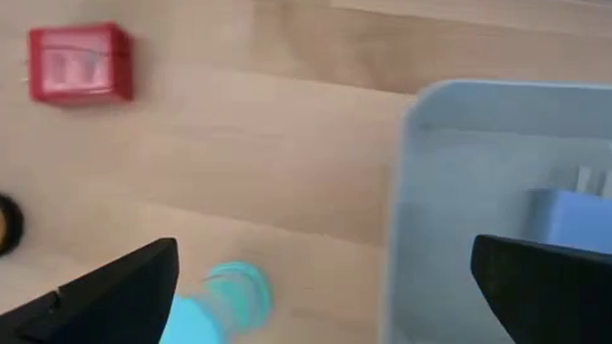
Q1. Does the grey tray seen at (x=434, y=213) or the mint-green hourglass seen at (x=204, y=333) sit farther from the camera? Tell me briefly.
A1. Looks like the grey tray.

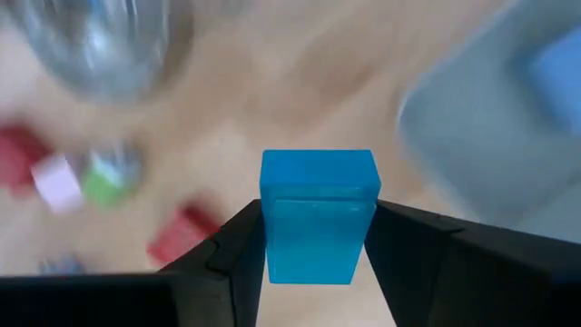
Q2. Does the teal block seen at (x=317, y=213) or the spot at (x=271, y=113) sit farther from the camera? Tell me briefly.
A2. Looks like the spot at (x=271, y=113).

